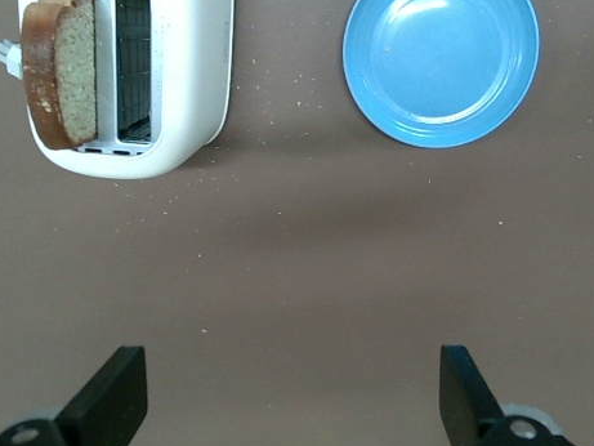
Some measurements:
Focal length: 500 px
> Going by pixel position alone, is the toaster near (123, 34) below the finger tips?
no
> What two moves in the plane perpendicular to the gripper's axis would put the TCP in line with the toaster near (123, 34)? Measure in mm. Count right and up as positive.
(-147, 146)
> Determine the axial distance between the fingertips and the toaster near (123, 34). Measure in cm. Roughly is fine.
23
